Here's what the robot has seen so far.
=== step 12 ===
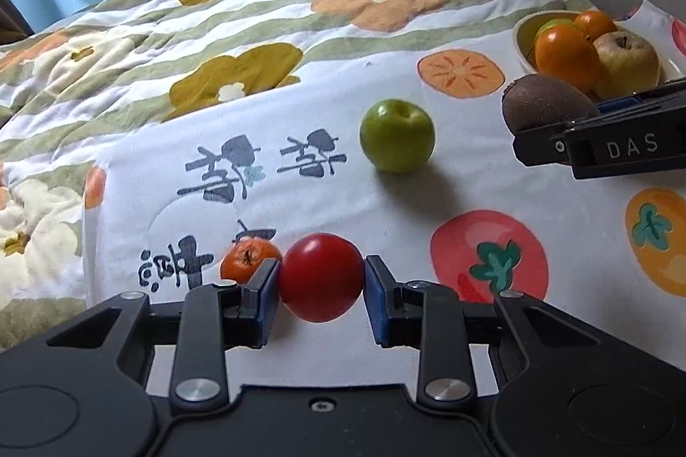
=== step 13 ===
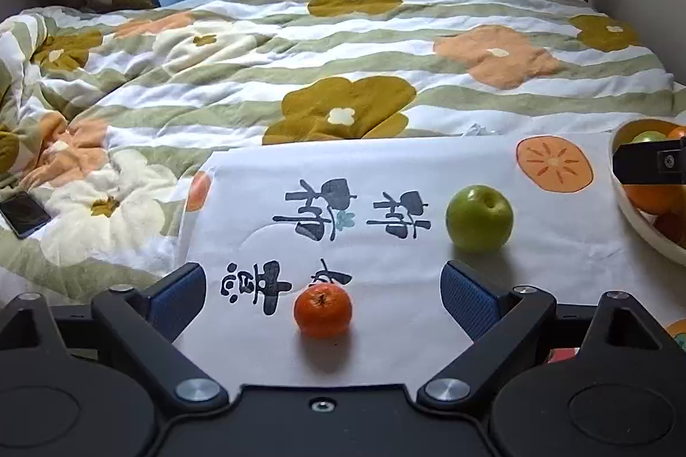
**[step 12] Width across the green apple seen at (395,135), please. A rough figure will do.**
roughly 5 cm

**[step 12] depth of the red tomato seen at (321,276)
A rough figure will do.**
Approximately 14 cm.

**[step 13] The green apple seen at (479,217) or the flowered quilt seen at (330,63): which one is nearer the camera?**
The green apple is nearer the lens.

